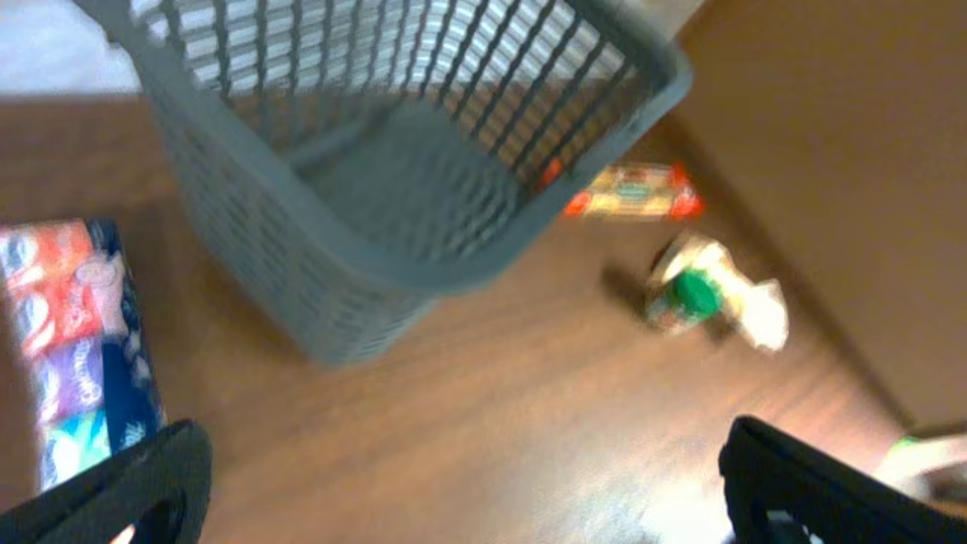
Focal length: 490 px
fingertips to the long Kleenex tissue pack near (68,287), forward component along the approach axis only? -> 0.250 m
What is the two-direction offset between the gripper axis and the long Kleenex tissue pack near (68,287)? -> left by 0.311 m, then down by 0.097 m
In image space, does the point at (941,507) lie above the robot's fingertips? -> no
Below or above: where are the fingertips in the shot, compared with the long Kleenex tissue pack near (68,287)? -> below
